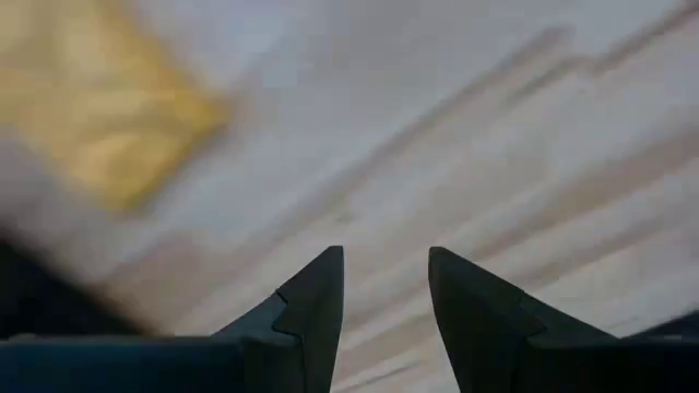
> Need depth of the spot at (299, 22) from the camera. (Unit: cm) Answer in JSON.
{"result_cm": 20.2}
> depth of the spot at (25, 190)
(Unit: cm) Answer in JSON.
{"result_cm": 27.0}
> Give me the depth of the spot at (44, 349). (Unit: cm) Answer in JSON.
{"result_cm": 3.4}
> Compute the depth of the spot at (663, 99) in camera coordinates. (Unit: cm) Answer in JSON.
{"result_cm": 21.3}
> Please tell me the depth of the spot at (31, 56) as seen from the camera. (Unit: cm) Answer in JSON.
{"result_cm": 21.6}
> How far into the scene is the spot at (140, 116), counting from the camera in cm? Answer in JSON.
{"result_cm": 23.0}
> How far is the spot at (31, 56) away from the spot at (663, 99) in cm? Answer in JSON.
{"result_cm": 38.8}
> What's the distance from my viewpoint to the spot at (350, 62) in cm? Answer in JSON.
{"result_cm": 21.2}
